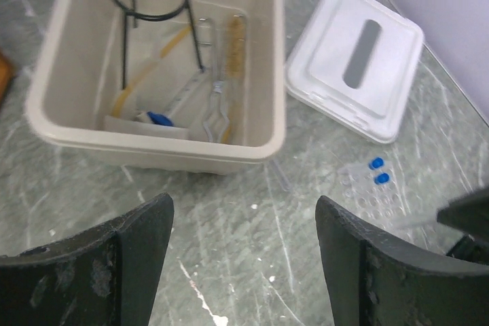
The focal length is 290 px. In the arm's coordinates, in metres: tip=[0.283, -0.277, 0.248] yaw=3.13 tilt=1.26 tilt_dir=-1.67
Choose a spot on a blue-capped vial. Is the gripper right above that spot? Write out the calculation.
Blue-capped vial: pixel (382, 179)
Where the gripper would land: (200, 242)
Error right in the image ≈ 0.271 m
Error up in the image ≈ 0.106 m
Image right, in the arm's axes = (cos(yaw), sin(yaw)) = (cos(3.13), sin(3.13)) = (-1.000, 0.012)
Image up, in the arm's axes = (-sin(yaw), cos(yaw)) = (-0.012, -1.000)
Move = error right × image right + error up × image up = 0.271 × (-1.000, 0.012) + 0.106 × (-0.012, -1.000) = (-0.272, -0.103) m
Target = tip + move = (0.283, -0.277) + (-0.272, -0.103) = (0.011, -0.380) m
Distance to move = √((-0.272)² + (-0.103)²) = 0.291 m
Lined up (within 0.02 m)? 0.291 ≥ 0.02, so no
